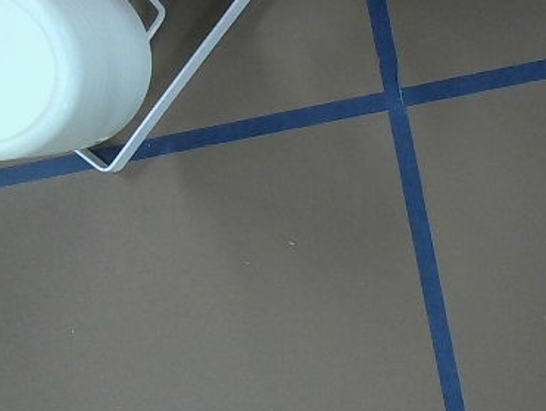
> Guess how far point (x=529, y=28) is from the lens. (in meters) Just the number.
0.333
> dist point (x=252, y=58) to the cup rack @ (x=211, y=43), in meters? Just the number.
0.022
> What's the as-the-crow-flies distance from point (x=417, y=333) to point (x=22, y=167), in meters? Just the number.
0.225
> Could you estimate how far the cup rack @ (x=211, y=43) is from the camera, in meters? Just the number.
0.355
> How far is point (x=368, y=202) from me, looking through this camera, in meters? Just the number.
0.350
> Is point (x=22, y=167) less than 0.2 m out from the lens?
No
